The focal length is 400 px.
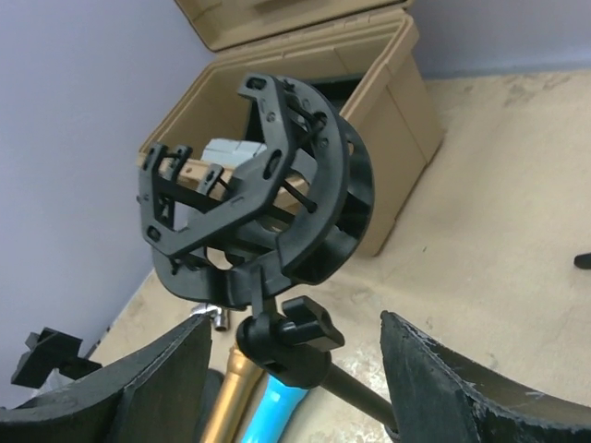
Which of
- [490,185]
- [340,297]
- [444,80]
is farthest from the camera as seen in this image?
[444,80]

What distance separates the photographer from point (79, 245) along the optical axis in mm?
779

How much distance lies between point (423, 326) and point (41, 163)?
0.68 metres

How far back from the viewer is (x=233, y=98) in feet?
2.49

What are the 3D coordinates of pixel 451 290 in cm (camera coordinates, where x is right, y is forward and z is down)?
(15.2, 38.9, 6.7)

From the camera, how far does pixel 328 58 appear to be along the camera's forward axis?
0.53 meters

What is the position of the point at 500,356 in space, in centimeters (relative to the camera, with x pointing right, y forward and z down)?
(17.4, 33.4, 11.4)

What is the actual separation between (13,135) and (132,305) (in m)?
0.35

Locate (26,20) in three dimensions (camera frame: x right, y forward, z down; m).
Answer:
(-0.428, 0.635, -0.319)

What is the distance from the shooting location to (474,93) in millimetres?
496

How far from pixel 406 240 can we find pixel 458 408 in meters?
0.38

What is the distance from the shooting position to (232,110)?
30.03 inches

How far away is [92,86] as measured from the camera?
2.362 ft

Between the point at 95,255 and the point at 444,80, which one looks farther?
the point at 95,255

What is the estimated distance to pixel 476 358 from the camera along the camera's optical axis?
344 millimetres

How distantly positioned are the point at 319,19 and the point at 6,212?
61.0cm

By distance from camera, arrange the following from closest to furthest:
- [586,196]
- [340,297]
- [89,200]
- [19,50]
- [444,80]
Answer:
[586,196] < [340,297] < [444,80] < [19,50] < [89,200]

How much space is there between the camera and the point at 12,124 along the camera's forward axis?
662mm

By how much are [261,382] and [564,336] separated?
0.31 m

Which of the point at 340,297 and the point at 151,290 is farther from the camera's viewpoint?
the point at 151,290

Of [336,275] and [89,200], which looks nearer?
[336,275]

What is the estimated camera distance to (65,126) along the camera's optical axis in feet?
2.33

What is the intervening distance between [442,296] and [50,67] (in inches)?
27.90
